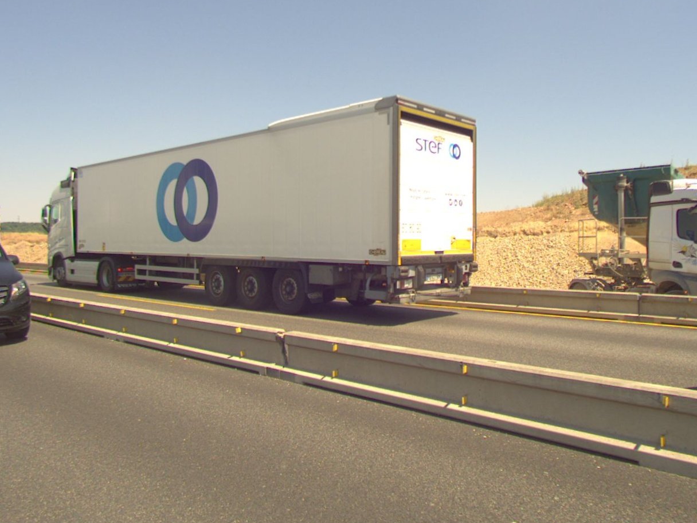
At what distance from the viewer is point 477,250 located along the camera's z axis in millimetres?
9945

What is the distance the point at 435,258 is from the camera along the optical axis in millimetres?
9147

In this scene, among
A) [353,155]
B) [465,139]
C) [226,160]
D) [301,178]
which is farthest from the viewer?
[226,160]

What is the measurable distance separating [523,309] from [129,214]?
36.3ft

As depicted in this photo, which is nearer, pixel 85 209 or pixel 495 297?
pixel 495 297

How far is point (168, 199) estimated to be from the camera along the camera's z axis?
14.9m

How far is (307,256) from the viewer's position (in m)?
11.3

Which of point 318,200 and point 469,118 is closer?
point 469,118

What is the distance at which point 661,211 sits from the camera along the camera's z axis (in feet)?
44.5

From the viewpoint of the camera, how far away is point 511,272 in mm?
10793

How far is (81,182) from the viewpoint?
18.8 metres

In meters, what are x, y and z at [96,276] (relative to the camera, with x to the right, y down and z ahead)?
(-7.82, 0.45, 18.06)

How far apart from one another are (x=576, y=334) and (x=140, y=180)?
12.2 m

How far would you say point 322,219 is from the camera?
11.0 m

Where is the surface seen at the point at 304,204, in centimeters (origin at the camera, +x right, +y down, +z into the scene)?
(-86, -110, 1127)

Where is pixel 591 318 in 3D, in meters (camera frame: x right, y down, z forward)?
(4.71, 1.07, 10.98)

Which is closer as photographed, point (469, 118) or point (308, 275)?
point (469, 118)

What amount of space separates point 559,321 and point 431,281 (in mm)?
2823

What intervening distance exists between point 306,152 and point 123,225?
311 inches

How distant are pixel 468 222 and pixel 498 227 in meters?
1.10

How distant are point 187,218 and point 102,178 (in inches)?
199

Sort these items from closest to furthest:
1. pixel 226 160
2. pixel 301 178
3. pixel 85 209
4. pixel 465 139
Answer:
pixel 465 139, pixel 301 178, pixel 226 160, pixel 85 209

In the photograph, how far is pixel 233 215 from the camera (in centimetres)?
1296
